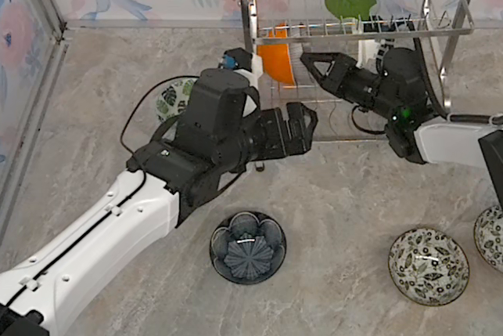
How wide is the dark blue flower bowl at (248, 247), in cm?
11.4
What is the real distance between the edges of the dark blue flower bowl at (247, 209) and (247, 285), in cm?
11.1
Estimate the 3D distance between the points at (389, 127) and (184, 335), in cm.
42.5
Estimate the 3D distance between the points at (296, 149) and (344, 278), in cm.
26.9
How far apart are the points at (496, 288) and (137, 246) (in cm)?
58.7
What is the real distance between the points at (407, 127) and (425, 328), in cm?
29.4
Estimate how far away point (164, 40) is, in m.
1.204
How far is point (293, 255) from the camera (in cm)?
91.9
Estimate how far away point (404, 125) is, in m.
0.871
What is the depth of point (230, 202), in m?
0.969
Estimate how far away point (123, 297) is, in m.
0.873
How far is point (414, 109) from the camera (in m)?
0.881
